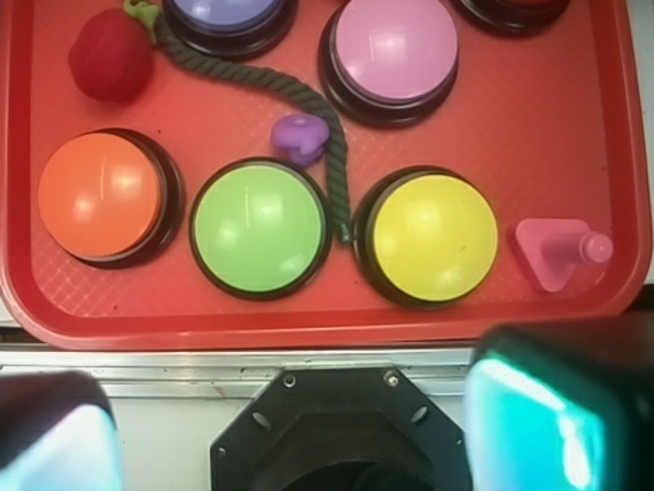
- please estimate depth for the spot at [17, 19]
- 0.266 m.
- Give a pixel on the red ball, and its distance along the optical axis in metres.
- [111, 57], 0.243 m
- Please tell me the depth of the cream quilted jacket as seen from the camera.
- No cream quilted jacket in view, so I can't say.
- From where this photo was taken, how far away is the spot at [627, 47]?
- Close to 0.294 m.
